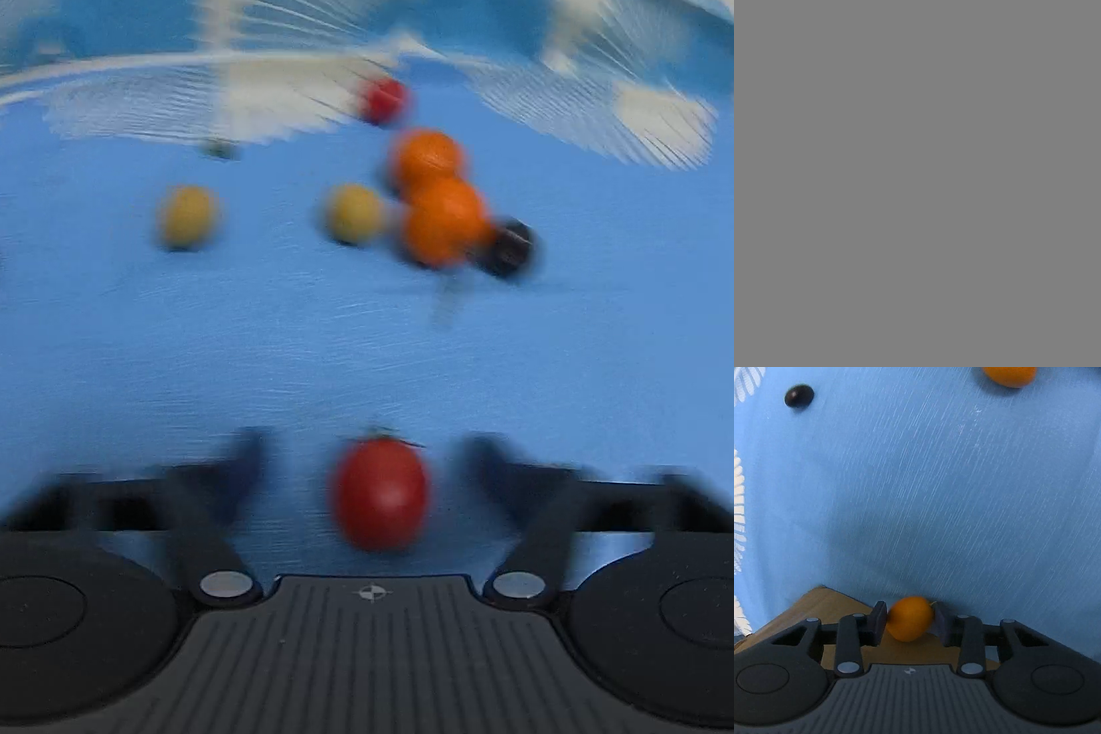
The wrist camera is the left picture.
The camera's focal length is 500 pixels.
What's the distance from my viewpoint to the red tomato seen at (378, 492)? Approximately 13.1 cm.
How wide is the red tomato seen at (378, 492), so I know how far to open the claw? Approximately 2.8 cm.
